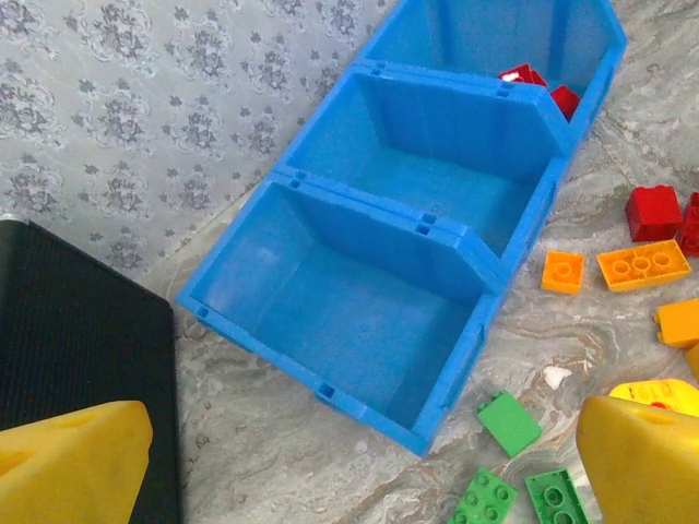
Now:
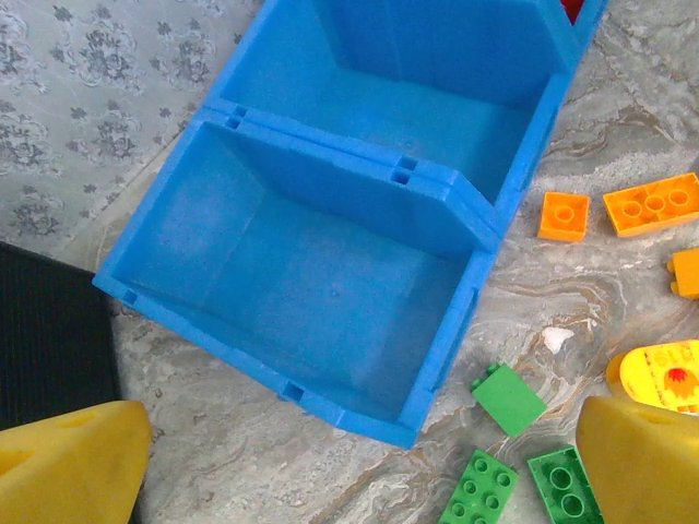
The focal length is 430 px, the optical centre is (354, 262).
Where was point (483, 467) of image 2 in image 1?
[485, 482]
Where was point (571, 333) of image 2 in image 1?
[569, 372]
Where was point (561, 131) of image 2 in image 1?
[565, 203]
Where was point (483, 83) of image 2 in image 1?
[498, 162]
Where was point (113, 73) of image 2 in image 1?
[202, 144]
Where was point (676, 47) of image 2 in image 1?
[663, 139]
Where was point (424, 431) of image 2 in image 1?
[435, 452]
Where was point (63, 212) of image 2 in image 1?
[146, 250]
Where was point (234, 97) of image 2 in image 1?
[297, 164]
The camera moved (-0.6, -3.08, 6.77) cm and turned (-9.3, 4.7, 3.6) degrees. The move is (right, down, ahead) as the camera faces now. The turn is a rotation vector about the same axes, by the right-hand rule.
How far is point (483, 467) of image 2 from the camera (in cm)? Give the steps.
In image 1: (485, 482)
Lens distortion: small
Corrected for the turn = (485, 482) rotated by (9.3, -4.7, -3.6) degrees = (451, 390)
Shift in y = 390 − 467 = -77 px
Pixels from centre = 390 − 262 = 128 px
Depth = (focal length × move down − pixels from centre × move ahead) ÷ shift = (430 × (-3.08) − 128 × 6.77) ÷ (-77) = (-1324.4 − 866.56) ÷ (-77) = -2190.96 ÷ (-77) = 28.5 cm
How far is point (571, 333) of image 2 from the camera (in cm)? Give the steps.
In image 1: (569, 372)
Lens distortion: small
Corrected for the turn = (569, 372) rotated by (9.3, -4.7, -3.6) degrees = (526, 286)
Shift in y = 286 − 333 = -47 px
Pixels from centre = 286 − 262 = 24 px
Depth = (focal length × move down − pixels from centre × move ahead) ÷ shift = (430 × (-3.08) − 24 × 6.77) ÷ (-47) = (-1324.4 − 162.48) ÷ (-47) = -1486.88 ÷ (-47) = 31.6 cm
